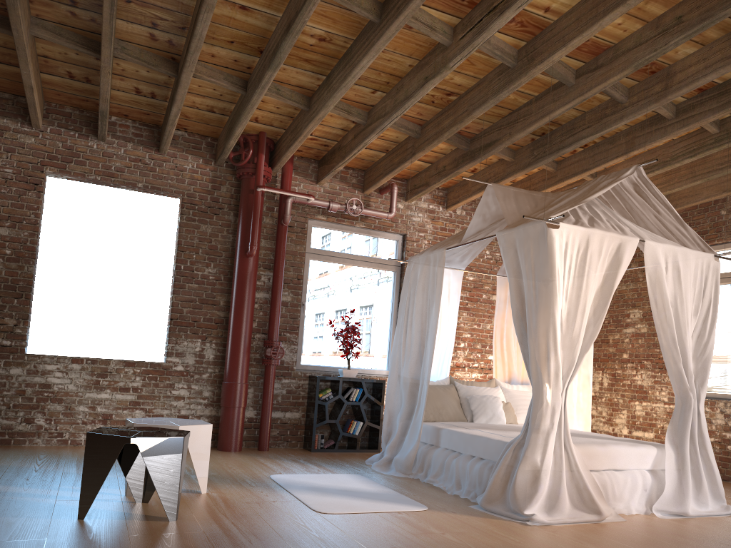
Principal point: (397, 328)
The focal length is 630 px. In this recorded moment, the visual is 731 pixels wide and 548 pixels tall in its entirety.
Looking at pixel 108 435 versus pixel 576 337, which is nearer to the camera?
pixel 108 435

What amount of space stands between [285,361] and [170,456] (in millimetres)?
3578

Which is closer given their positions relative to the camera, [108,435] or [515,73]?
[108,435]

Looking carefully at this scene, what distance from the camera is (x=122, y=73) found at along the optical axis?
5589 mm

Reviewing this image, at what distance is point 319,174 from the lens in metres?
7.36

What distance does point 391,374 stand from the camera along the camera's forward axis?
6335mm

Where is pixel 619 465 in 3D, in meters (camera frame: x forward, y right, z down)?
(4.86, 1.72, 1.06)

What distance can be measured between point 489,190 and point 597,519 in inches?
113

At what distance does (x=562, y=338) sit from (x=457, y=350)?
365 centimetres

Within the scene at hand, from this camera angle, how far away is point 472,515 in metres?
4.33

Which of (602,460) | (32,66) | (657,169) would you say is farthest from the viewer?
(657,169)

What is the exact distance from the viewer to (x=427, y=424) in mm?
5877

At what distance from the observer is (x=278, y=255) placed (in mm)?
6950

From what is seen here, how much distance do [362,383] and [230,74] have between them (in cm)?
352

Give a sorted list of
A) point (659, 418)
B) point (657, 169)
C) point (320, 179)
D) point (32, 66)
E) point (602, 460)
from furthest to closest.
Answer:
point (659, 418), point (320, 179), point (657, 169), point (32, 66), point (602, 460)

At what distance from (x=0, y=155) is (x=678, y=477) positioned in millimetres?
6738

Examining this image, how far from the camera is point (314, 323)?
746 centimetres

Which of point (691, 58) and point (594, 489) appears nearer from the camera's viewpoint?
point (594, 489)

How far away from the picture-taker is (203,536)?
3.37 m

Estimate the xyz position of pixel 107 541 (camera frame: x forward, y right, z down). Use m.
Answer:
(3.17, -1.45, 1.07)

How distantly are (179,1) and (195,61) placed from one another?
431mm

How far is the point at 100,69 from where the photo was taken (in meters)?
5.01

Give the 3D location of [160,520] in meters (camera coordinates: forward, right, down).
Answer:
(3.64, -1.36, 1.11)
